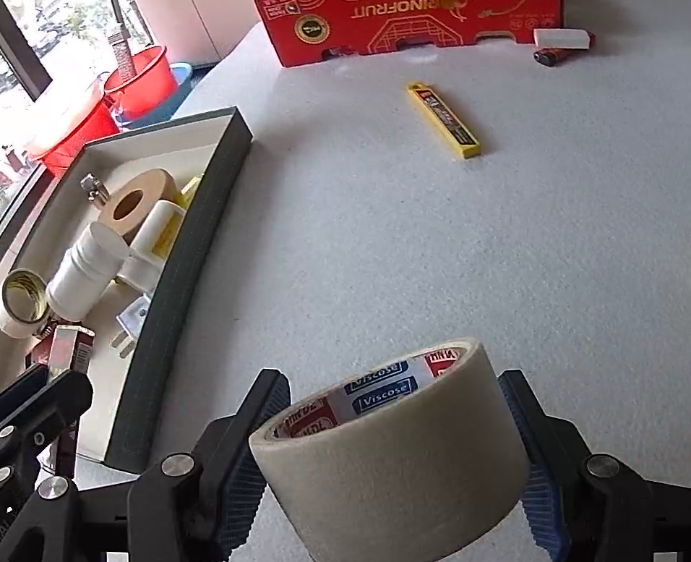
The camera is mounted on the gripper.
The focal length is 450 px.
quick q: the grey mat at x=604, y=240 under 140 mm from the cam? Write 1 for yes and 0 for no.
0
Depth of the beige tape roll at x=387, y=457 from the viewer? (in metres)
About 0.068 m from the camera.
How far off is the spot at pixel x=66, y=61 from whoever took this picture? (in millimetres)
Somewhere near 1326 mm.
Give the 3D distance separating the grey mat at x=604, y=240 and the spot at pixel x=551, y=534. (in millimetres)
I'd say 217 mm.
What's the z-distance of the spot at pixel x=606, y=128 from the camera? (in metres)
It's about 0.276 m away.
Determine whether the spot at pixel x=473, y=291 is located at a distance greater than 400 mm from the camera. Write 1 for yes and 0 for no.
0
